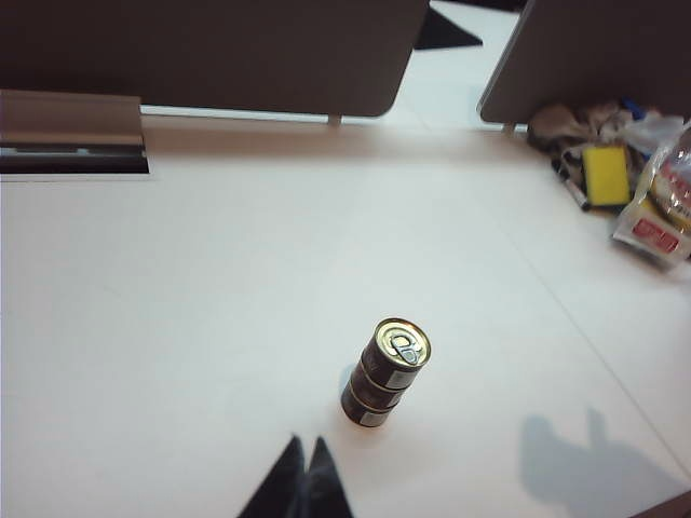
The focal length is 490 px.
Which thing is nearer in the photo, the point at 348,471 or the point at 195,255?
the point at 348,471

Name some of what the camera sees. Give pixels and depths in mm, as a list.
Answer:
- gold pull-tab lid (402, 343): 436 mm

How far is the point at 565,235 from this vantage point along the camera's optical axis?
820 millimetres

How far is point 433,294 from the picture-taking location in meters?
0.64

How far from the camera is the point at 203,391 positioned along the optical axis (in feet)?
1.54

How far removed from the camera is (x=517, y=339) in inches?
24.64

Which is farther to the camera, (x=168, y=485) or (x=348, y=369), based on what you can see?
(x=348, y=369)

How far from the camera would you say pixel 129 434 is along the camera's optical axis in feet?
1.40

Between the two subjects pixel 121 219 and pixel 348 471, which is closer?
pixel 348 471

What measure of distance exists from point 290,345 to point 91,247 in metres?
0.25

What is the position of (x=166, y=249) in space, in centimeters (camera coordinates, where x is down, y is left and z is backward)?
(-1.2, 22.0, -57.6)

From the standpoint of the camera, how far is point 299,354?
0.53 meters

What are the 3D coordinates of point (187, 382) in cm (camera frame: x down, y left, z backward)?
(11.7, 16.0, -47.1)

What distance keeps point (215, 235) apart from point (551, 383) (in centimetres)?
44.7

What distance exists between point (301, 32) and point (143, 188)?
1.029 feet

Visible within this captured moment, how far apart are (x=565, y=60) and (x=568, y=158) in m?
0.18

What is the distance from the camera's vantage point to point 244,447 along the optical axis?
44.3 centimetres

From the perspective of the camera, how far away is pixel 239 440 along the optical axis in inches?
17.56
